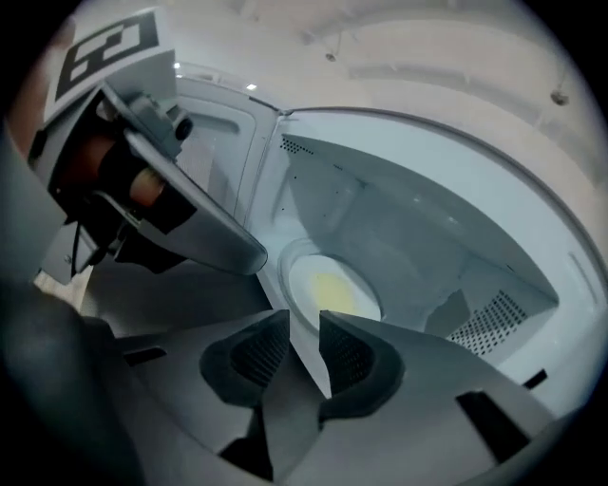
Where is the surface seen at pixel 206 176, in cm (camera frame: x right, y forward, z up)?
(-13.1, 16.7, 9.2)

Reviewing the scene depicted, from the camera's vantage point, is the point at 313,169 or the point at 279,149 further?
the point at 313,169

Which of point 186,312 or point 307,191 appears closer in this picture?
point 186,312

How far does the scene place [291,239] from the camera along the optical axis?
0.298 meters

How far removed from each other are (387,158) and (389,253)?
0.284 meters

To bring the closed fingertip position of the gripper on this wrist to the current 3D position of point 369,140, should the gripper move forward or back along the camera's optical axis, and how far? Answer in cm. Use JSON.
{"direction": "back", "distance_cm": 2.3}

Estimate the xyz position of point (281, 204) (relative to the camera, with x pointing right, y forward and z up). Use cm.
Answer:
(-3.8, 26.6, 7.2)

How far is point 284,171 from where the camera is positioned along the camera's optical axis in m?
0.210

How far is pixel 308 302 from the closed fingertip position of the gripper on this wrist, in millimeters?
88

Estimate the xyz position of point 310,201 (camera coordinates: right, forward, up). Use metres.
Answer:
(0.018, 0.307, 0.089)

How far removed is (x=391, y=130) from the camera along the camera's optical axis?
0.070 metres

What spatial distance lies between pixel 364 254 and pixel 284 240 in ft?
0.677

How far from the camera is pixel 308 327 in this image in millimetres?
163

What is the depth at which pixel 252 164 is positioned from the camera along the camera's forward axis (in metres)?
0.184

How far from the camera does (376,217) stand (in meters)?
0.326

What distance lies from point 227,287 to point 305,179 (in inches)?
9.04

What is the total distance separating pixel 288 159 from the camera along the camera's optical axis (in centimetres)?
19.8

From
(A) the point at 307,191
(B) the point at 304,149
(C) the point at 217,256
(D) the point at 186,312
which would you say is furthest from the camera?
(A) the point at 307,191

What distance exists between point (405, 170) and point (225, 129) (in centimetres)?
19.8

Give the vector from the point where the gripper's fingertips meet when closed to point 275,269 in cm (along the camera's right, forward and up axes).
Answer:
(-3.4, 11.8, 1.0)

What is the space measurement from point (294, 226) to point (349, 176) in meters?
0.164

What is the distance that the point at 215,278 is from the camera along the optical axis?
0.687 feet

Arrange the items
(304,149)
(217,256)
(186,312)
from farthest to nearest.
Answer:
(304,149) → (186,312) → (217,256)

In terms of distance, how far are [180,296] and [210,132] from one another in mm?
224

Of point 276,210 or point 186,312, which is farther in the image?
point 276,210

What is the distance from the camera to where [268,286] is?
0.210 meters

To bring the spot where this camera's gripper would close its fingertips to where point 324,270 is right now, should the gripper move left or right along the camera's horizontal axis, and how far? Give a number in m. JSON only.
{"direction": "right", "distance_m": 0.047}
